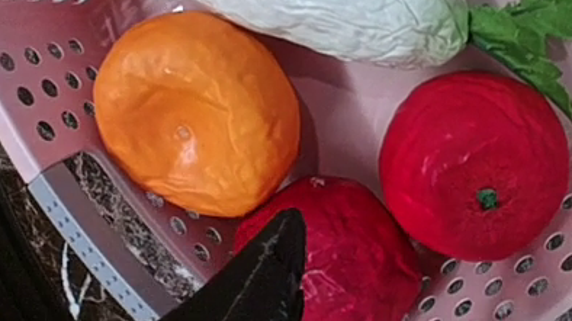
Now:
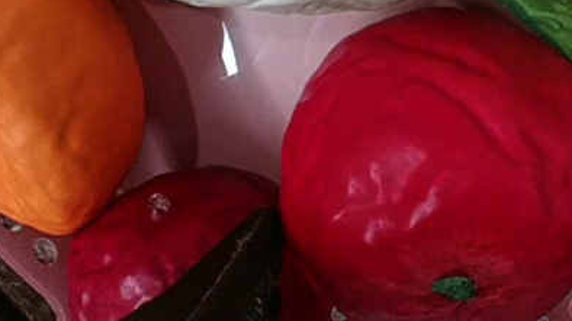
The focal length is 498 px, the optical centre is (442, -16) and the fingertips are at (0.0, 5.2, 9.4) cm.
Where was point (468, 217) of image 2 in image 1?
[495, 150]
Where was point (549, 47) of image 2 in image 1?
[526, 84]
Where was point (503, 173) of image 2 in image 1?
[511, 130]
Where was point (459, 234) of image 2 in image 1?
[491, 159]
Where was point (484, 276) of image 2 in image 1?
[502, 190]
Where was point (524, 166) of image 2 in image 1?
[522, 128]
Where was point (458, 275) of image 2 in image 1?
[489, 188]
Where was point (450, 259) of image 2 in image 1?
[486, 176]
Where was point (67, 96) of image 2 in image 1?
[275, 107]
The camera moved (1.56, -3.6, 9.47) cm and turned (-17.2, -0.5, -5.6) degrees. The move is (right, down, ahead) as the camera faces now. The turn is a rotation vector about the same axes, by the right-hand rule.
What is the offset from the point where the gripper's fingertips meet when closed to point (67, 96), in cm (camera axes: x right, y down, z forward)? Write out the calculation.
In image 1: (275, 107)
Lens distortion: too large to triangulate
Estimated depth ~ 7.9 cm
Right of the camera ~ -7.6 cm
Down from the camera ~ 2.3 cm
From the fingertips = (right, down, depth) - fingertips = (-7.6, 2.3, 7.9) - (0.0, 5.2, 9.4) = (-7.6, -2.9, -1.5) cm
Between the fingers? no
